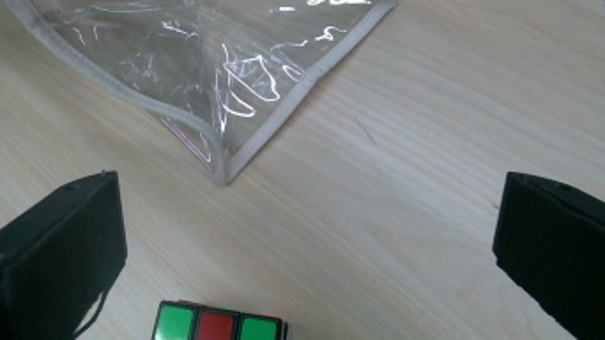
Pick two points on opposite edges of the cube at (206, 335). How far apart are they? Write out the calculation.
Real size ≈ 5.7 cm
Edges: (153, 335), (285, 335)
Apparent size = 285 - 153 = 132 px
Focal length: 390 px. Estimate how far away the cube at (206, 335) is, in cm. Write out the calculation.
Distance = focal length · real size / apparent size = 390 · 5.7 / 132 = 16.8 cm
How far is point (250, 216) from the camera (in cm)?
24.2
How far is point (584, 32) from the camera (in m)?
0.28
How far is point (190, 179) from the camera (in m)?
0.26
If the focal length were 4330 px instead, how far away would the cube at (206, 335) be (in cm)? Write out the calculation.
Distance = focal length · real size / apparent size = 4330 · 5.7 / 132 = 187.0 cm
